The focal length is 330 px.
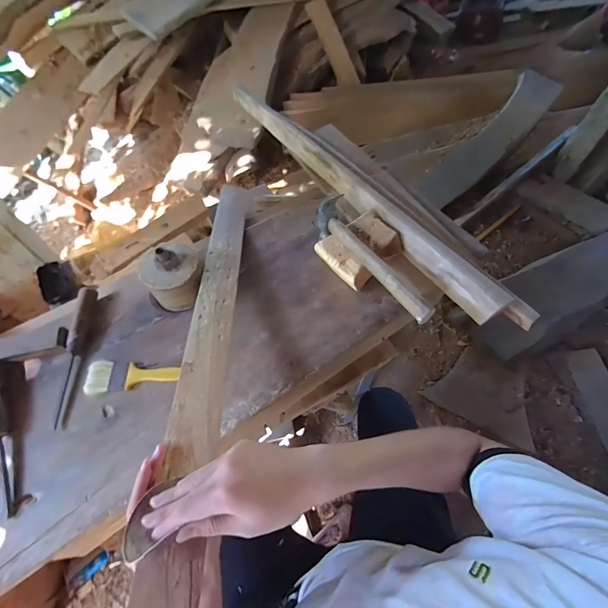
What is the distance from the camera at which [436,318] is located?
1.36 m

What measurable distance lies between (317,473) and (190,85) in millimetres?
2395

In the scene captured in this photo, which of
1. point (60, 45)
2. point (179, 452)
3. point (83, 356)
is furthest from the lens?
point (60, 45)

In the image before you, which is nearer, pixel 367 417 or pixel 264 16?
pixel 367 417

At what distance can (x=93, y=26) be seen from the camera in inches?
63.72

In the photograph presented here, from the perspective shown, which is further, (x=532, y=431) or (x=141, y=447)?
(x=532, y=431)

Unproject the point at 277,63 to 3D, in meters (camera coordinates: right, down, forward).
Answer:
(-0.145, -1.339, 1.814)

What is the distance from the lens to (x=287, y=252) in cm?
64.1

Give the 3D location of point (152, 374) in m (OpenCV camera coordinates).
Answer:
(-0.247, 0.114, 0.530)

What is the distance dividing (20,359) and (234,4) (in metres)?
2.17

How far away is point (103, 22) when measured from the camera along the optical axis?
1622 millimetres

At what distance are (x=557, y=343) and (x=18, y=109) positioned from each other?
263.4 centimetres

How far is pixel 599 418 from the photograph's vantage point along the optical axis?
3.613ft

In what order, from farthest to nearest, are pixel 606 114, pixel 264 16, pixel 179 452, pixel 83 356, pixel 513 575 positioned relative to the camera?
pixel 264 16
pixel 606 114
pixel 83 356
pixel 179 452
pixel 513 575

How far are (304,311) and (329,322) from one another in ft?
0.17

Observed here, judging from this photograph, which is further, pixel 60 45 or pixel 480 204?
pixel 60 45

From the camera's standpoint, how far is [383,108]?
2089 millimetres

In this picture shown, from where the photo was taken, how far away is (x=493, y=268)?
4.703 feet

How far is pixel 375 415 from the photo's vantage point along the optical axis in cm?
85.5

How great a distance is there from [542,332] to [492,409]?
0.41 m

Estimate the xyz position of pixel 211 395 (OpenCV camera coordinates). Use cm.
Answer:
(-12.3, 12.1, 43.2)

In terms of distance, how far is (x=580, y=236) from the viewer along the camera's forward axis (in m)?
1.46

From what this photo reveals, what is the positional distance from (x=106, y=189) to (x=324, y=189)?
6.485ft
